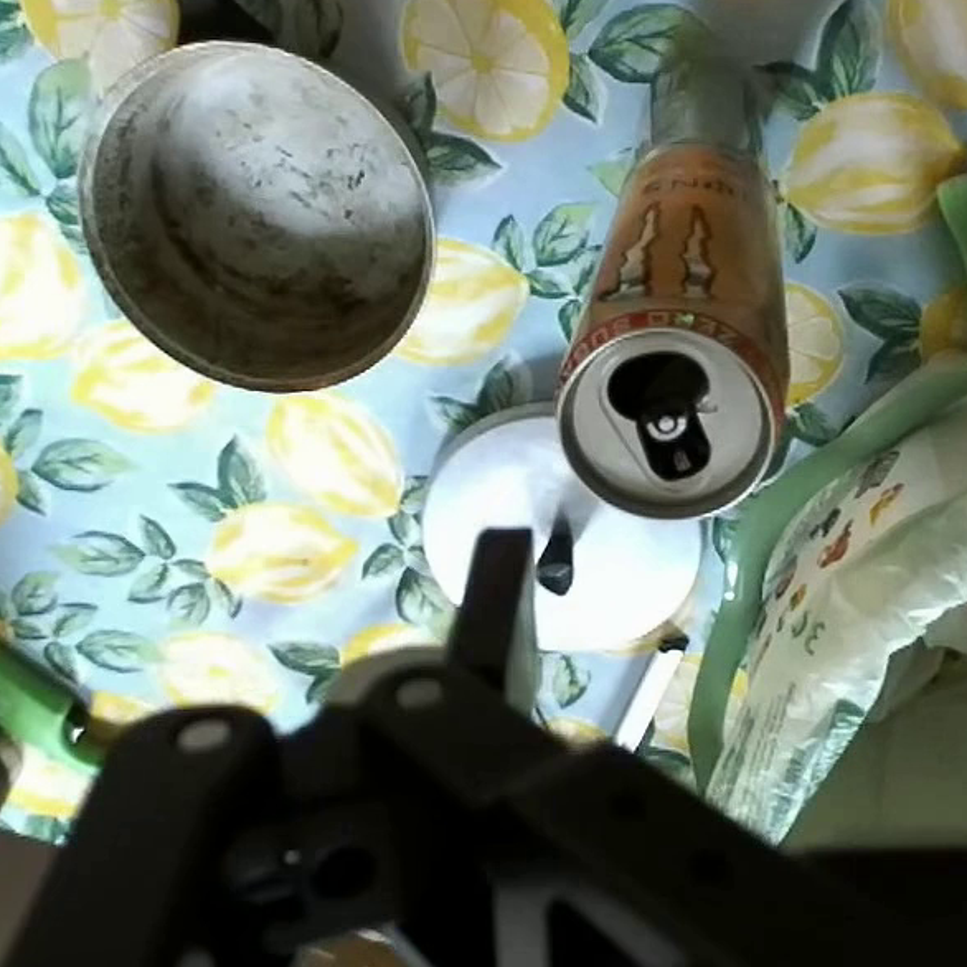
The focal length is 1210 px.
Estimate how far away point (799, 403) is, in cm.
63.3
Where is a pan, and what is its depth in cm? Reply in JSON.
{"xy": [254, 215], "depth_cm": 59.9}
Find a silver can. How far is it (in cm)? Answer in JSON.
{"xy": [705, 103], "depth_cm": 48.0}
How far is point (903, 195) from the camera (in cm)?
57.7
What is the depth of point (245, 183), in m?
0.59
